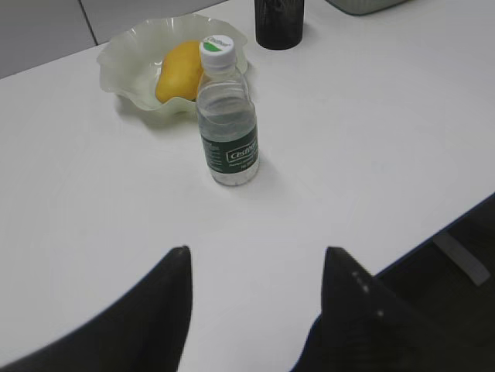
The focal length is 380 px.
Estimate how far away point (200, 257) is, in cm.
37.9
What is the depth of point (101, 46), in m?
0.652
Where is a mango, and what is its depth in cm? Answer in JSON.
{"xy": [181, 73], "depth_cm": 50.5}
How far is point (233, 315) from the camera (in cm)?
34.0
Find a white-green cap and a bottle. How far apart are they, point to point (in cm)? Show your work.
White-green cap: at (217, 49), depth: about 31.9 cm
Bottle: at (226, 108), depth: about 35.4 cm
Difference in the image plane: about 4.3 cm
Depth difference = 35.4 - 31.9 = 3.5 cm
Distance = sqrt(difference in the image plane^2 + depth difference^2) = sqrt(4.3^2 + 3.5^2) = 5.5 cm
